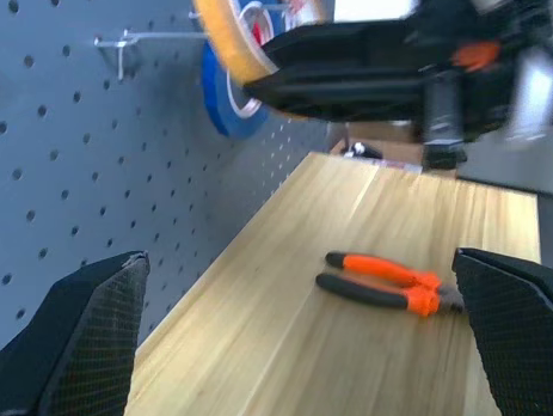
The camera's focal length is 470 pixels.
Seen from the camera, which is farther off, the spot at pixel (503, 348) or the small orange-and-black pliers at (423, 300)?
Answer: the small orange-and-black pliers at (423, 300)
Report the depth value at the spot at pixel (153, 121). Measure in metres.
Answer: 0.314 metres
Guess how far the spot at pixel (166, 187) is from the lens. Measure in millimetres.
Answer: 346 millimetres
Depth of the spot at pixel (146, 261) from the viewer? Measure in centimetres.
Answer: 10.4 centimetres
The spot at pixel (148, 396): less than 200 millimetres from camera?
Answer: no
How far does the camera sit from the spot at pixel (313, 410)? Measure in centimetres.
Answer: 31.5 centimetres
